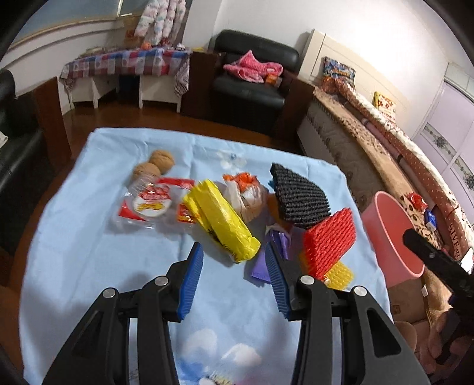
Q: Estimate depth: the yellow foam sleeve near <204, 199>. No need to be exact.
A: The camera is 7 inches from the yellow foam sleeve near <204, 199>.
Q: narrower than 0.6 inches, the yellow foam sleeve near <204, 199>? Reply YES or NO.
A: NO
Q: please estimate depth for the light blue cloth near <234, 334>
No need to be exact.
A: Roughly 6 inches from the viewpoint.
